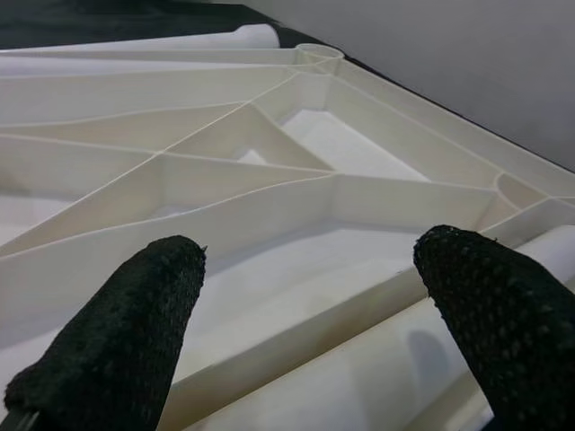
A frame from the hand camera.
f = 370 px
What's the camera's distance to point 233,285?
approx. 16.4 centimeters
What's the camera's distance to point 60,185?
approx. 18.6 centimeters
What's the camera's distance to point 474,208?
approx. 22.1 centimeters
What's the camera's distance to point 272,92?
approx. 29.8 centimeters
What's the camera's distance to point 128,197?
approx. 18.1 centimeters
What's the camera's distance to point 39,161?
approx. 18.4 centimeters
